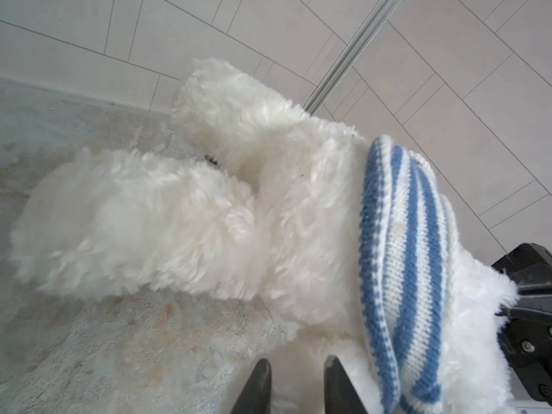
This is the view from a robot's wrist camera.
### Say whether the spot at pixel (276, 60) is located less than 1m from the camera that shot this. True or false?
true

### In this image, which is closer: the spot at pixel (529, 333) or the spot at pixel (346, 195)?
spot at pixel (346, 195)

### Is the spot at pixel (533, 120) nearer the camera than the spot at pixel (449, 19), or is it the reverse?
spot at pixel (533, 120)

